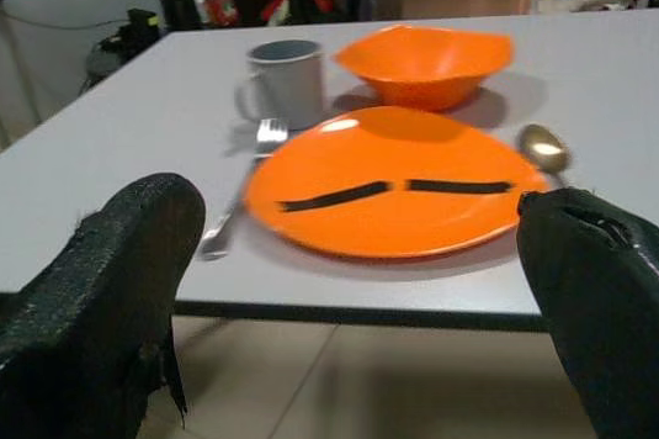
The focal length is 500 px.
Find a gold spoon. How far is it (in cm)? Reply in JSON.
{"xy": [541, 147], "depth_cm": 42.3}
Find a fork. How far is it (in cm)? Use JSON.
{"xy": [272, 128], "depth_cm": 51.3}
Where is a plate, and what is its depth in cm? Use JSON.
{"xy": [388, 183], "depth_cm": 41.9}
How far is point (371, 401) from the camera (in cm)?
98.3
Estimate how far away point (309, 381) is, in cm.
103.9
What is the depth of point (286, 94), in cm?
50.4
